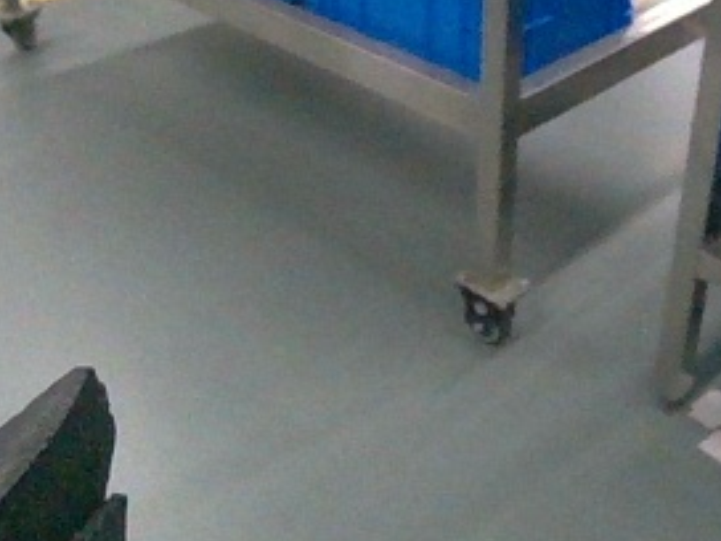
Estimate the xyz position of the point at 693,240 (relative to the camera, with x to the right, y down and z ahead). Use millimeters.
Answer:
(411, -37, 1294)

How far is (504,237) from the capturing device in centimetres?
150.1

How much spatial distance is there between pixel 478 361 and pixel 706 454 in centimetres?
34.8

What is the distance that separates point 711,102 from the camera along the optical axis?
1.191 m

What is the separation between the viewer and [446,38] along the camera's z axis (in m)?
1.455

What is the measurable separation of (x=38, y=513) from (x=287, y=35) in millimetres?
1624

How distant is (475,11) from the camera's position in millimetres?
1390

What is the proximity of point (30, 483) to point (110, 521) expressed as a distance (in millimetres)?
16

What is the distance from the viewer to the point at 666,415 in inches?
57.56

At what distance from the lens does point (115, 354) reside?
1.622 meters

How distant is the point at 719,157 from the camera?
122.6 centimetres

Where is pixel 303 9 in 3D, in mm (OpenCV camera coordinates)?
(-90, -413, 1670)

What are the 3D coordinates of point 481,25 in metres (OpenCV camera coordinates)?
(0.159, -0.326, 1.391)

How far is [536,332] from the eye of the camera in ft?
5.291

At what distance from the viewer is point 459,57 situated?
4.764 ft
